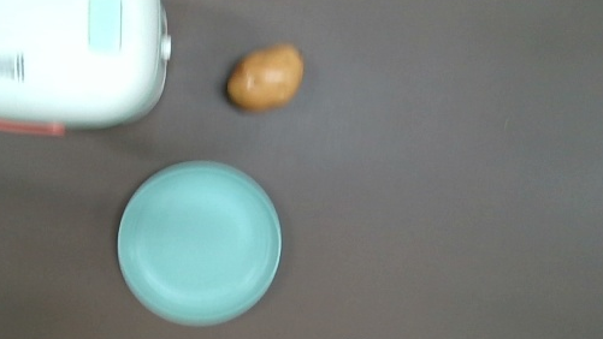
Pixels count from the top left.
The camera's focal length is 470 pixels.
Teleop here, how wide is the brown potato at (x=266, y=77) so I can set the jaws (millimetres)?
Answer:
Around 80 mm across.
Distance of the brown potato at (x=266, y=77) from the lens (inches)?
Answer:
Maybe 20.2 in.
